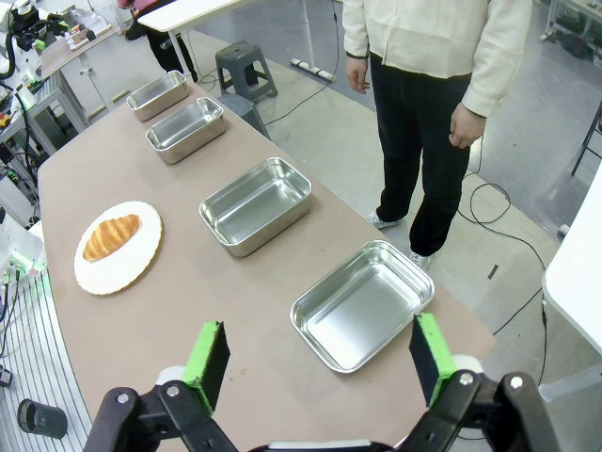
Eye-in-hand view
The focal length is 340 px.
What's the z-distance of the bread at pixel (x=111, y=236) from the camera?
Roughly 61 centimeters from the viewpoint.
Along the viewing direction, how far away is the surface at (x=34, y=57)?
213 centimeters or so.
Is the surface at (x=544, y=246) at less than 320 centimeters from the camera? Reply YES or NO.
YES
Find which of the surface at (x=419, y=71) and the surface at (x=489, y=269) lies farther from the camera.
I think the surface at (x=489, y=269).
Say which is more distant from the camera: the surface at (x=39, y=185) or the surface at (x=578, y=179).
The surface at (x=578, y=179), I'd say.
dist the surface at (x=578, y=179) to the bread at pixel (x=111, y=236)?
~233 centimeters
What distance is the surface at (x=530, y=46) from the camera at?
Around 253 centimeters.
